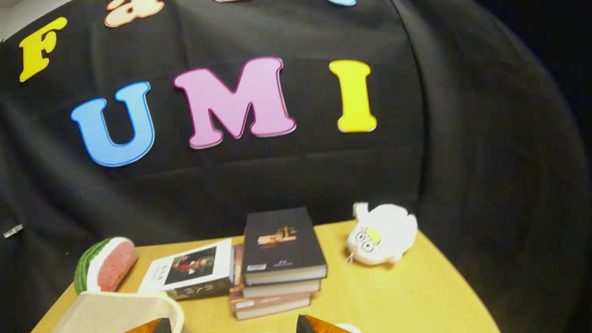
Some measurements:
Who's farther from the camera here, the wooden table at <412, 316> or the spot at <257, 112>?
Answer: The spot at <257, 112> sits farther back.
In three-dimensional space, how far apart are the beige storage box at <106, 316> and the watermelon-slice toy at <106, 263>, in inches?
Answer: Estimated: 9.9 in.
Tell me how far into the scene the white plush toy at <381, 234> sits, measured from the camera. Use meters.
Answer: Roughly 0.589 m.
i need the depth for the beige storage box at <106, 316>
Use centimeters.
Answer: 29.0 cm, roughly.
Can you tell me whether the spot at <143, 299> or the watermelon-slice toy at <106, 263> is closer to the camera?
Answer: It looks like the spot at <143, 299> is nearer.
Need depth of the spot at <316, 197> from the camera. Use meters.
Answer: Estimated at 0.957 m.
